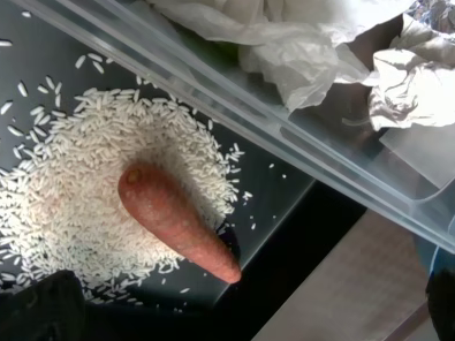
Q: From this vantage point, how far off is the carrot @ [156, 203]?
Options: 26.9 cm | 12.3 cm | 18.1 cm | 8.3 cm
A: 18.1 cm
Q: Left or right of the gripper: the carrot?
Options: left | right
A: left
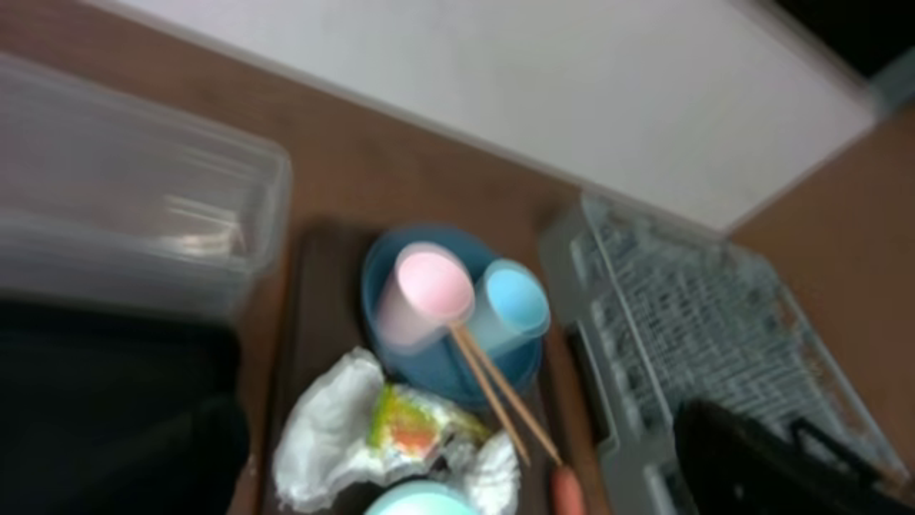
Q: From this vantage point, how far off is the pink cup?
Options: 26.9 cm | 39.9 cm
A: 39.9 cm
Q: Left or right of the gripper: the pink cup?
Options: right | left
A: left
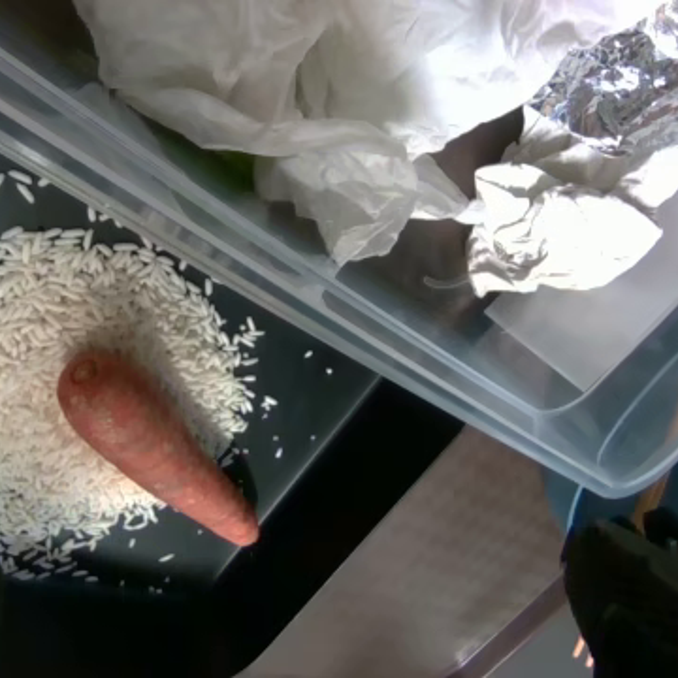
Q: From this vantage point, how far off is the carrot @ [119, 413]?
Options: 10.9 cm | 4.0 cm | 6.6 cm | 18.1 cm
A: 18.1 cm
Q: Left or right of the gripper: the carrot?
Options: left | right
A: left
